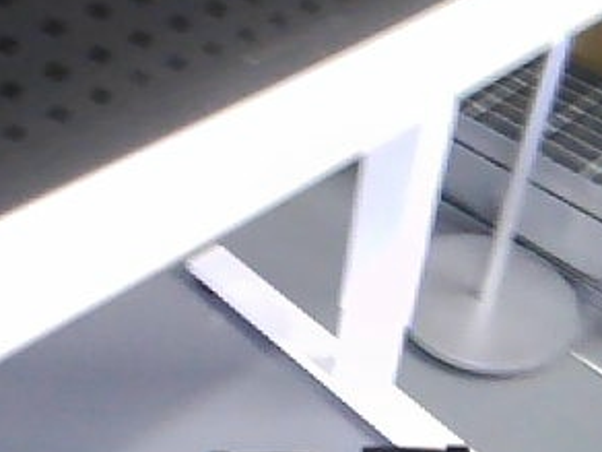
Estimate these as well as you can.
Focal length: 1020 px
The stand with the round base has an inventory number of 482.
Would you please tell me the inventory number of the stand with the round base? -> The stand's inventory number is 482.
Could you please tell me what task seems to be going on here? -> No clear task is visible.
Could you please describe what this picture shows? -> A tilted, slightly blurry view shows a white table edge and leg above a grey floor, with a round-based metal stand and a grey slatted structure behind it.
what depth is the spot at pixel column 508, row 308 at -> That's 148.8 cm.
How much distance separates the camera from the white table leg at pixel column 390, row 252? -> About 115.6 cm.
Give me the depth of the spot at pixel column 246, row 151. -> Roughly 39.3 cm from the viewpoint.
